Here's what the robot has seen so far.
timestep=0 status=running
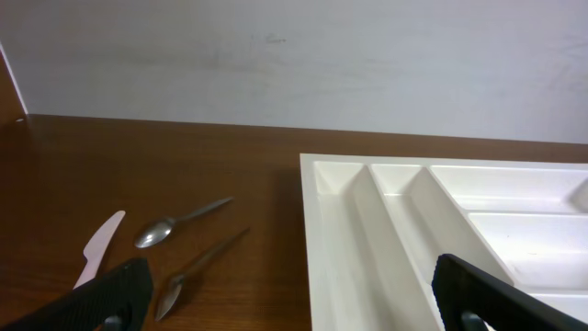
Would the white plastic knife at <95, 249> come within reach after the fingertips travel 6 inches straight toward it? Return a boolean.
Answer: false
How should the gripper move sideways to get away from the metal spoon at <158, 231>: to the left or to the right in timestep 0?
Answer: right
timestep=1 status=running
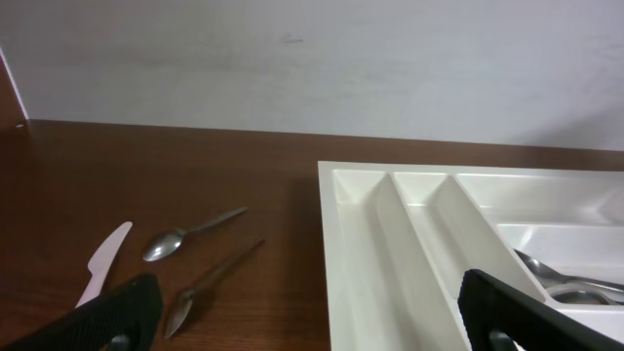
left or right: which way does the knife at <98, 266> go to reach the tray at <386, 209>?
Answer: right
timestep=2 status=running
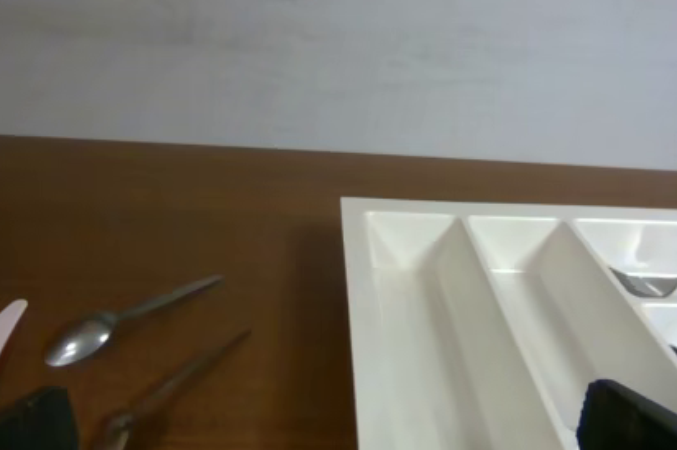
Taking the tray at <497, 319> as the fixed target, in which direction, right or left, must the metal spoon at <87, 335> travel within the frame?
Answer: right
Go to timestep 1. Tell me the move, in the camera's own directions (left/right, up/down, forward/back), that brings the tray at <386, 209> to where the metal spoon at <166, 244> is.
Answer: left: 9.6 inches; down: 1.1 inches; back: 2.9 inches
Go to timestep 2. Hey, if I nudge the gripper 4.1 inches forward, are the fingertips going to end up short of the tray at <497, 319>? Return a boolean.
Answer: true
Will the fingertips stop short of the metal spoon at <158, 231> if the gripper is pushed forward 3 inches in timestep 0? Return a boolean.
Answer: true
